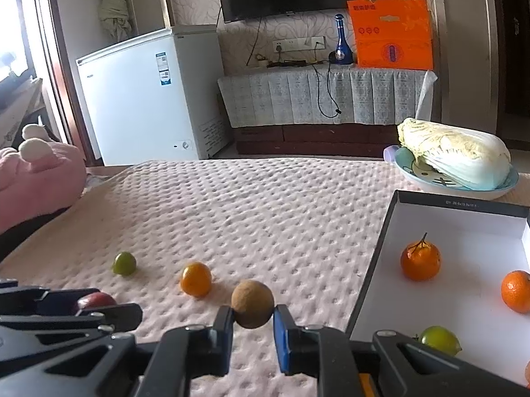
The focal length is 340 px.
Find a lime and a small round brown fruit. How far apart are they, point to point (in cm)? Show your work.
Lime: pixel (437, 337), depth ≈ 20.4 cm
Small round brown fruit: pixel (251, 300), depth ≈ 14.1 cm
Difference in the image plane ≈ 14.1 cm
Depth difference = 20.4 - 14.1 = 6.3 cm
Total distance = √(difference in the image plane² + depth difference²) = √(14.1² + 6.3²) = 15.4 cm
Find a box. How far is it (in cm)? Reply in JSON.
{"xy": [392, 30], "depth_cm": 134.2}
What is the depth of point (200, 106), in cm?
192.1
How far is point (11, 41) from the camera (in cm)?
154.8
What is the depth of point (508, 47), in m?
2.055
